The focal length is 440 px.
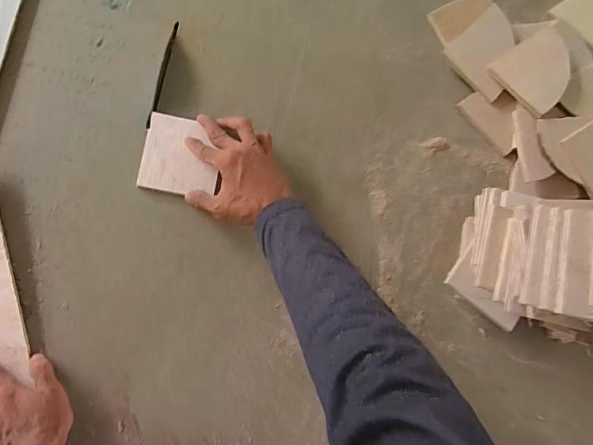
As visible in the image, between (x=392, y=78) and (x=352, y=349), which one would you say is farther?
(x=392, y=78)

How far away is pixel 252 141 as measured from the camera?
0.538 meters

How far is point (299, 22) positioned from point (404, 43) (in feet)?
0.509

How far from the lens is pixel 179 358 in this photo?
1.736ft

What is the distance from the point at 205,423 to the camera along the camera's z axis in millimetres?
525

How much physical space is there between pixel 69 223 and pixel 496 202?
0.530m

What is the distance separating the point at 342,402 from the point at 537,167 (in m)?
0.454

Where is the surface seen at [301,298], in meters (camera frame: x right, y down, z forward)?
(0.002, 0.077, 0.438)

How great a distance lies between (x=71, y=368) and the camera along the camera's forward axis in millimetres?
495

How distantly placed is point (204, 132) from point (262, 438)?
1.306 ft

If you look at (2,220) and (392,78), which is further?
(392,78)

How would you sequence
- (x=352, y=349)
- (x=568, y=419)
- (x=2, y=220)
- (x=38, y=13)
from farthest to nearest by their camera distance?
(x=568, y=419) → (x=38, y=13) → (x=2, y=220) → (x=352, y=349)

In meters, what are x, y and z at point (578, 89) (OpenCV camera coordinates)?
(0.373, -0.177, 0.663)

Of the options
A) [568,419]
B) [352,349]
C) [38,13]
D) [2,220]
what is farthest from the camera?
[568,419]

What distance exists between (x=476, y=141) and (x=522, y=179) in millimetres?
79

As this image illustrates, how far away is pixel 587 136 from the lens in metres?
0.641

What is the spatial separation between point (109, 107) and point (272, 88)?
0.221 metres

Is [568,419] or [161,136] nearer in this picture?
[161,136]

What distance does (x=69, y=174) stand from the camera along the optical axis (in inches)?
20.67

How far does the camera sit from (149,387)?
513mm

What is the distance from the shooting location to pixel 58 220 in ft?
1.686

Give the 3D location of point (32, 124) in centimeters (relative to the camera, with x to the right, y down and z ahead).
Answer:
(-34.2, -12.7, 52.5)

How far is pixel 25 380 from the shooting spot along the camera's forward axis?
472mm
